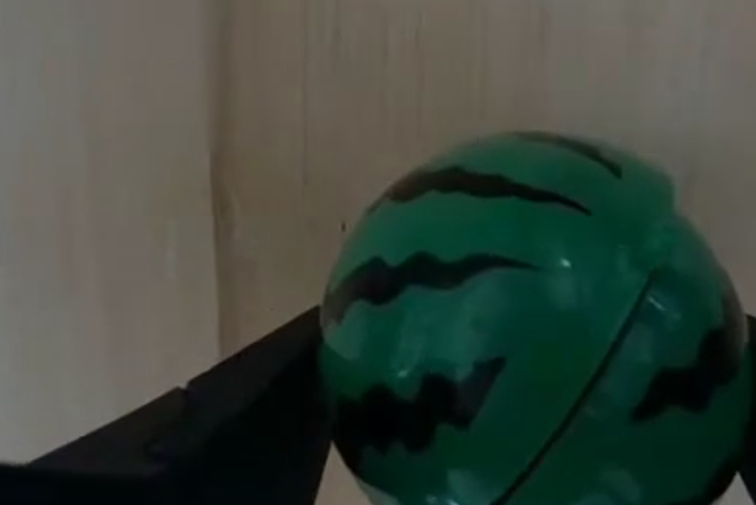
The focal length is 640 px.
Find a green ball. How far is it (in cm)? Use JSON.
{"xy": [537, 370], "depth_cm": 7.2}
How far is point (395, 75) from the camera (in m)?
0.119
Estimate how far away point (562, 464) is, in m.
0.073
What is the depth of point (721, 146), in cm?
12.7
